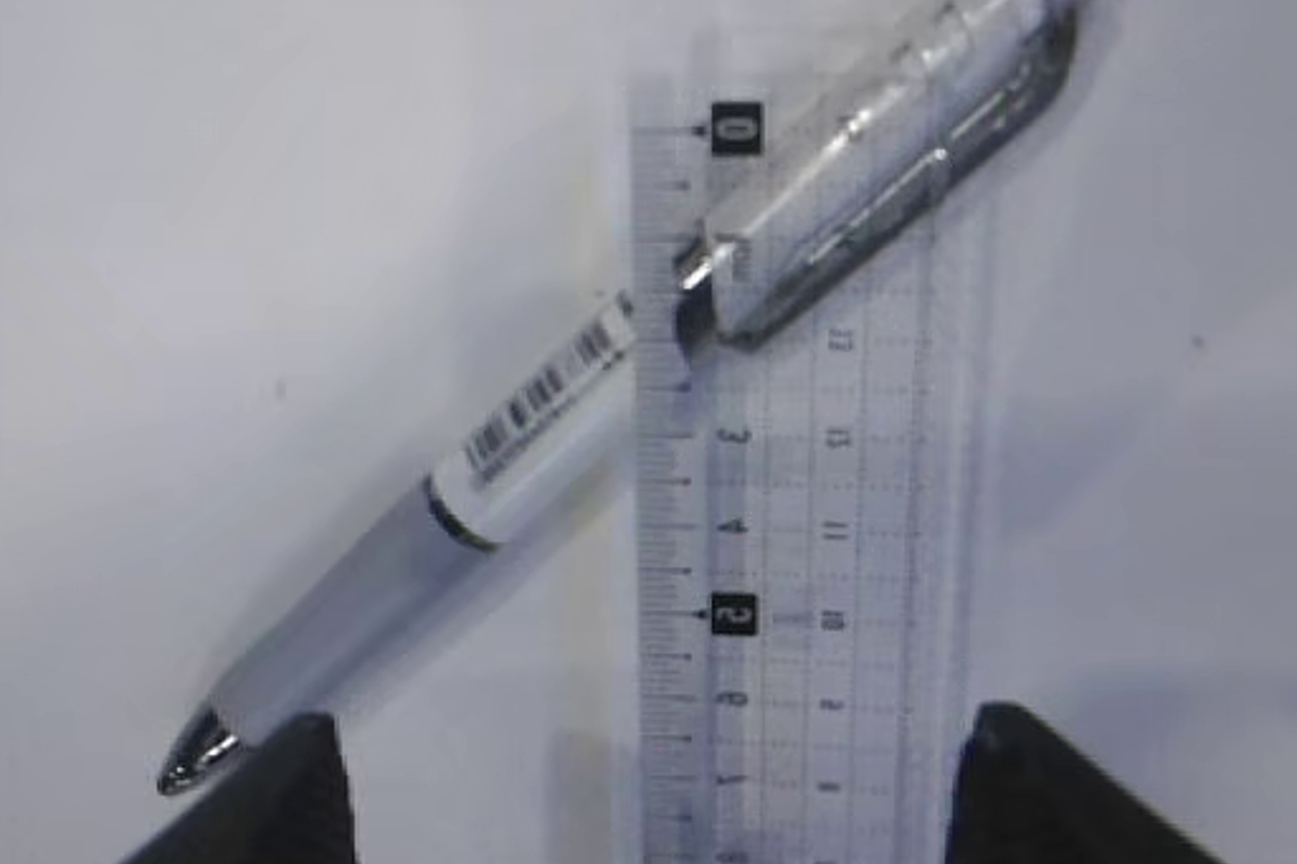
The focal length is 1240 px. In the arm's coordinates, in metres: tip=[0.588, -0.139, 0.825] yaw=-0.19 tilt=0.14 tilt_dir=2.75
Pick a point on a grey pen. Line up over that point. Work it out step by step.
Grey pen: at (968, 69)
Going straight down, the gripper lands at: (664, 641)
Offset right in the picture ≈ 0.028 m
Offset up in the picture ≈ 0.061 m
Picture right, in the arm's axes = (cos(yaw), sin(yaw)) = (cos(-0.19), sin(-0.19)) = (0.982, -0.189)
Picture up, in the arm's axes = (-sin(yaw), cos(yaw)) = (0.189, 0.982)
Move = offset right * picture right + offset up * picture up = 0.028 * (0.982, -0.189) + 0.061 * (0.189, 0.982) = (0.039, 0.055) m
Goal = tip + move = (0.588, -0.139) + (0.039, 0.055) = (0.627, -0.084) m
Distance to move = sqrt(0.039^2 + 0.055^2) = 0.067 m
Lined up before the move (within 0.02 m)? 0.067 >= 0.02, so no
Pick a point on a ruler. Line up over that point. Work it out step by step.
Ruler: at (806, 462)
Going straight down, the gripper lands at: (664, 641)
Offset right in the picture ≈ 0.015 m
Offset up in the picture ≈ 0.020 m
Picture right, in the arm's axes = (cos(yaw), sin(yaw)) = (cos(-0.19), sin(-0.19)) = (0.982, -0.189)
Picture up, in the arm's axes = (-sin(yaw), cos(yaw)) = (0.189, 0.982)
Move = offset right * picture right + offset up * picture up = 0.015 * (0.982, -0.189) + 0.020 * (0.189, 0.982) = (0.019, 0.017) m
Goal = tip + move = (0.588, -0.139) + (0.019, 0.017) = (0.607, -0.122) m
Distance to move = sqrt(0.019^2 + 0.017^2) = 0.025 m
Lined up before the move (within 0.02 m)? 0.025 >= 0.02, so no
